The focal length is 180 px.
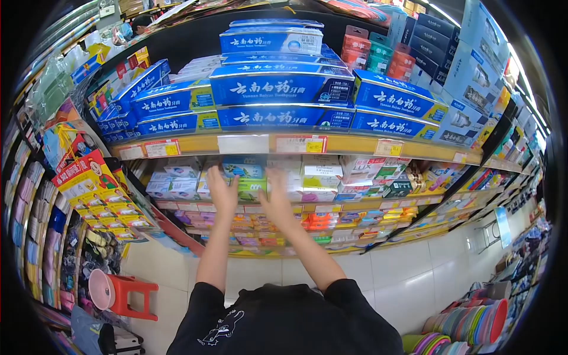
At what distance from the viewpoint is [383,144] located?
1.070 ft

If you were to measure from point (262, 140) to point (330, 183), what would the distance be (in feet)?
0.772

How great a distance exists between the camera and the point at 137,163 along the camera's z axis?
469 mm

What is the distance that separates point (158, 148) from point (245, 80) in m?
0.237

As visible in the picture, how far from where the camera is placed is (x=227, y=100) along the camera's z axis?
0.258 m

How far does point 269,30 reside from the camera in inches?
9.93

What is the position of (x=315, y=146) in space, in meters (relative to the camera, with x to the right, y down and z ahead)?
(0.065, -0.060, 0.331)

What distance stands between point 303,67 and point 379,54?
0.207 m

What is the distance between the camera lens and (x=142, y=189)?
0.470 m

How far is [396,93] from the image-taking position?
9.49 inches

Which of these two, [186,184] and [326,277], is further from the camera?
[186,184]

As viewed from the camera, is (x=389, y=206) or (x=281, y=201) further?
(x=389, y=206)

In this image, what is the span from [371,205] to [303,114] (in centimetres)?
43.5

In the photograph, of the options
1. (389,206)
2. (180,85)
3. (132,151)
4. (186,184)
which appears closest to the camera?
(180,85)

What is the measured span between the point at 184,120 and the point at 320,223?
0.629 m

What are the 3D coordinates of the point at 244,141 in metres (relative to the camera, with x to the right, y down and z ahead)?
(-0.065, -0.069, 0.324)

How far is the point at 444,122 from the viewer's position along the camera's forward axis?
269 mm

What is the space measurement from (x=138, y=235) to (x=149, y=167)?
254 millimetres

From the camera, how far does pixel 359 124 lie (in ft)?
0.979

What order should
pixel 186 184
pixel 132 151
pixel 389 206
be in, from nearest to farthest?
1. pixel 132 151
2. pixel 186 184
3. pixel 389 206

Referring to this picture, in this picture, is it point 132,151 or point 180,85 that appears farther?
point 132,151

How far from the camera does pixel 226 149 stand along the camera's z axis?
332 millimetres

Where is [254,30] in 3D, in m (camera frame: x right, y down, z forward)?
(-0.049, -0.278, 0.252)
